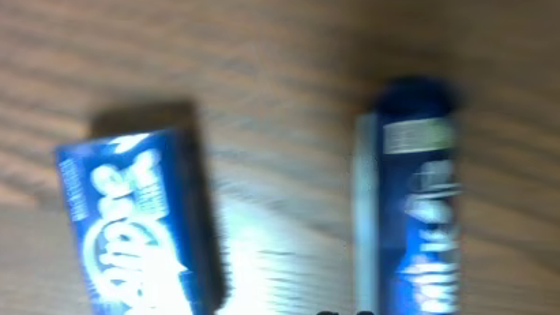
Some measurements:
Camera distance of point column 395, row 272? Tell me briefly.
Approximately 14.8 cm.
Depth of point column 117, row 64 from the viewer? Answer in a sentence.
Point column 117, row 64 sits about 17.4 cm away.
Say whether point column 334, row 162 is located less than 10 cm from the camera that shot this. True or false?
false
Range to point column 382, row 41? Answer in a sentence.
That's 16.1 cm.
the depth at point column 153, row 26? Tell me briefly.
About 17.1 cm from the camera.
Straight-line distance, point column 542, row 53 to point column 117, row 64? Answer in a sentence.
My estimate is 15.8 cm.
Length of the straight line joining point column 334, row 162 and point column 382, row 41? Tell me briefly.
Around 4.8 cm.
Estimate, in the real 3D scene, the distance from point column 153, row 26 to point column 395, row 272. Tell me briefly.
Just about 12.4 cm.
